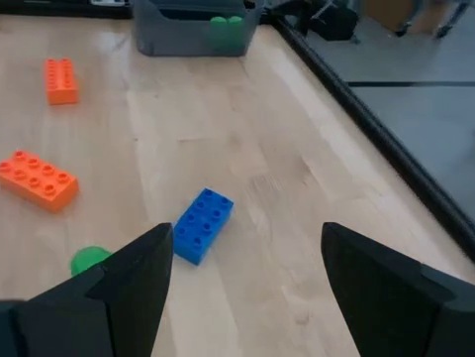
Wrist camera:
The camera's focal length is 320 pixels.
The blue block at pixel <203, 223> left of the gripper? (Y/N)
Y
After a 5.7 centimeters push forward along its pointing axis, is the end effector still shy of the blue block at pixel <203, 223>? (Y/N)
Y
